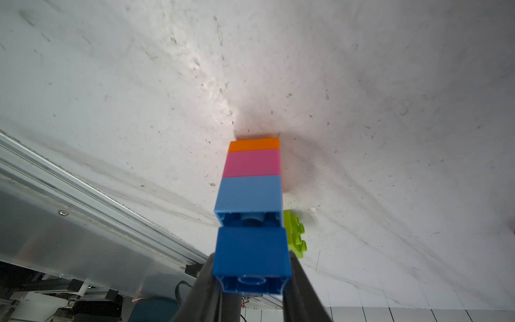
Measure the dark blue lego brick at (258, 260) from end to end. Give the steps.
Physical size ~ 3.1 cm
Edge pixels: (214, 259), (289, 261)
Size in pixels = sqrt((289 - 214)**2 + (261 - 259)**2) = 75 px
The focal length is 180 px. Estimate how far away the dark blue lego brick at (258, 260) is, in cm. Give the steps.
Depth = focal length * physical size / size in pixels = 180 * 3.1 / 75 = 7.4 cm
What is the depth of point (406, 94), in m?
0.094
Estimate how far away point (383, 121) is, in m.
0.104
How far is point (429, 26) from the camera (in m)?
0.077
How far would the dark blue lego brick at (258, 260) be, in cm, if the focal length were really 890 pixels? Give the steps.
Depth = focal length * physical size / size in pixels = 890 * 3.1 / 75 = 36.8 cm
